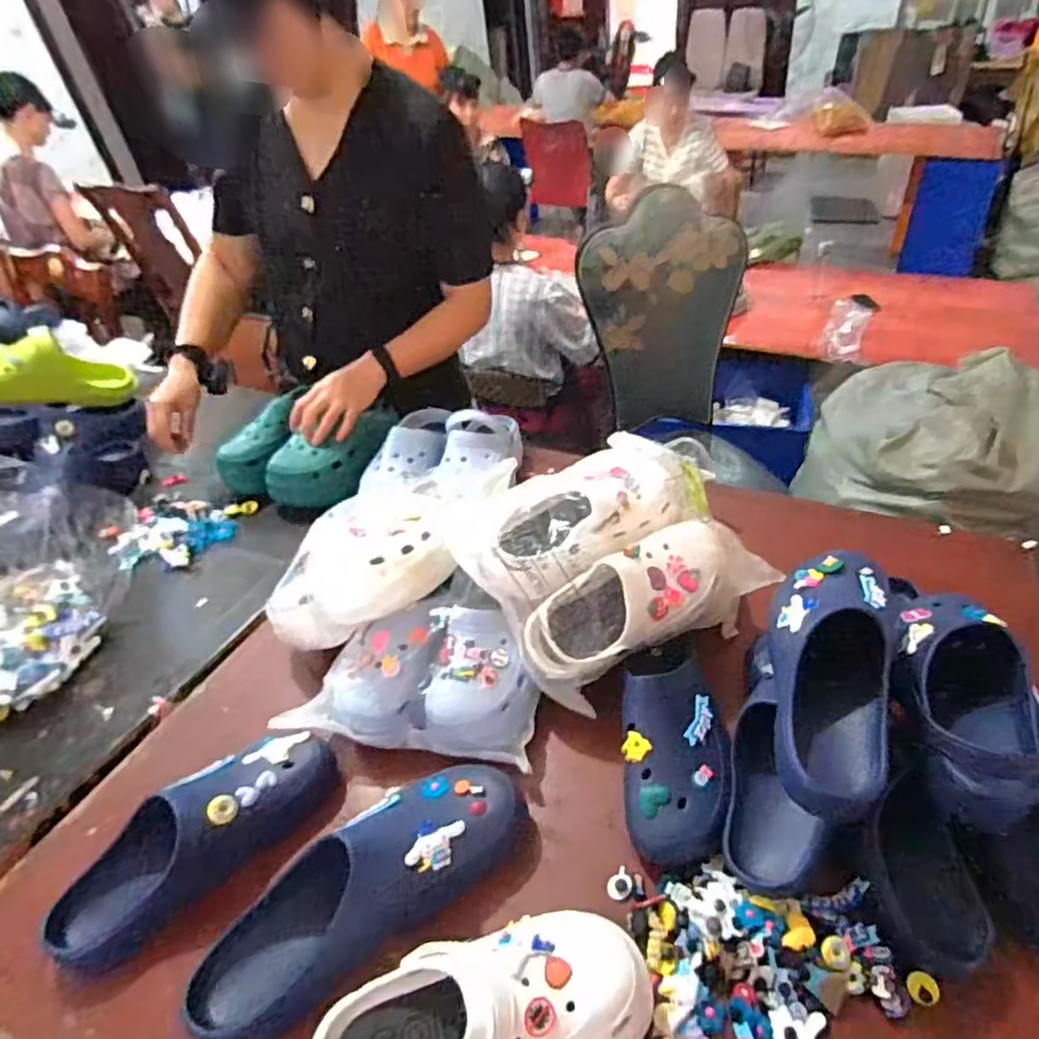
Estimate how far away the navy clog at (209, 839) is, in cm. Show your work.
Endpoints: (46, 952), (319, 737)
Actual size ~ 33.3 cm
Size in the image = sqrt((319 - 46)**2 + (952 - 737)**2) = 347 px
Focal length ~ 640 px
Depth = focal length * actual size / size in the image = 640 * 33.3 / 347 = 61.4 cm
